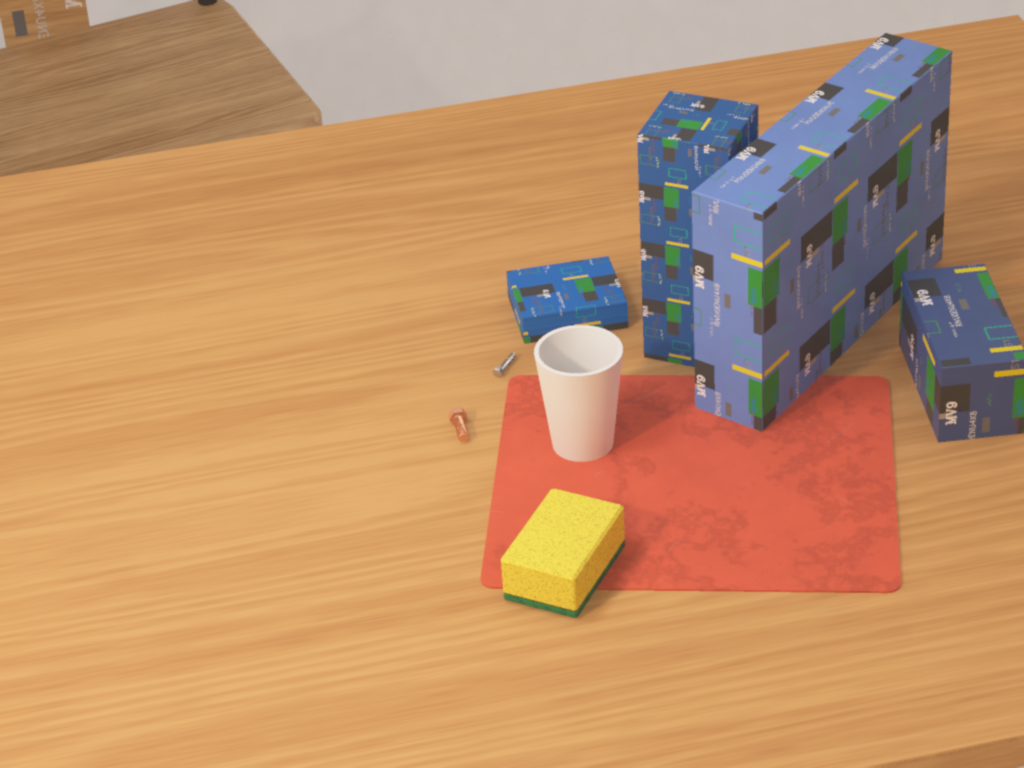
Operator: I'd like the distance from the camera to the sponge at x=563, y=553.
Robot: about 1.80 m
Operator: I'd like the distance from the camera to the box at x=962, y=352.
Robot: about 1.92 m
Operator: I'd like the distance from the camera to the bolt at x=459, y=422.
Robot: about 1.98 m
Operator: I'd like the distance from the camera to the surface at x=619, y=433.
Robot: about 1.97 m
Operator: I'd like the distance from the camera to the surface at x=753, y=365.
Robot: about 1.93 m
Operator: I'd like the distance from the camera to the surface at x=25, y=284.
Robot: about 2.19 m
